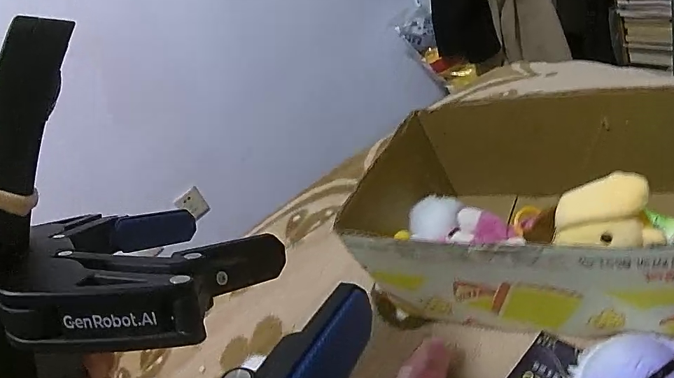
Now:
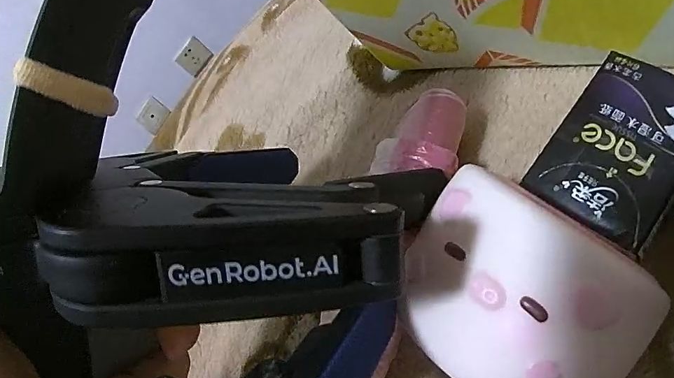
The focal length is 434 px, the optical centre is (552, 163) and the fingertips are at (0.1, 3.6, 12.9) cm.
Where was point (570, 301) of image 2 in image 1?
out of view
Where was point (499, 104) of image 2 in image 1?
[475, 349]
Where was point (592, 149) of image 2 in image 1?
out of view
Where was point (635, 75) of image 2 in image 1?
[552, 347]
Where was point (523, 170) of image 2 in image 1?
out of view
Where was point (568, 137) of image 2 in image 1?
out of view
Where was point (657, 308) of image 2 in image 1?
out of view
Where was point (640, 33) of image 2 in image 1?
[558, 322]
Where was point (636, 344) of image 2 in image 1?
out of view
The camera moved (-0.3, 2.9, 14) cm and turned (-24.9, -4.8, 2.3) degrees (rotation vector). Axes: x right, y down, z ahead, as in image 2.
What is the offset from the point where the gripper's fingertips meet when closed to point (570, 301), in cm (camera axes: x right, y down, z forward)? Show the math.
Same point in image 1: out of view, so can't triangulate
Depth by eye ≈ 9.9 cm
Right of the camera = (x - centre x) * depth / focal length = (570 - 552) * 9.9 / 434 = 0.4 cm
Down from the camera = (y - centre y) * depth / focal length = (301 - 163) * 9.9 / 434 = 3.1 cm
From the fingertips = (right, down, depth) - fingertips = (0.4, 3.1, 9.9) - (0.1, 3.6, 12.9) = (0.3, -0.5, -3.0) cm
Between the fingers? maybe
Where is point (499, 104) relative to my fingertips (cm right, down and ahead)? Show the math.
Same point in image 1: (475, 349)
Lens distortion: too large to triangulate
Depth by eye ≈ 19.5 cm
Right of the camera = (x - centre x) * depth / focal length = (499 - 552) * 19.5 / 434 = -2.4 cm
Down from the camera = (y - centre y) * depth / focal length = (104 - 163) * 19.5 / 434 = -2.7 cm
From the fingertips = (right, down, depth) - fingertips = (-2.4, -2.7, 19.5) - (0.1, 3.6, 12.9) = (-2.5, -6.3, 6.6) cm
Between the fingers? no
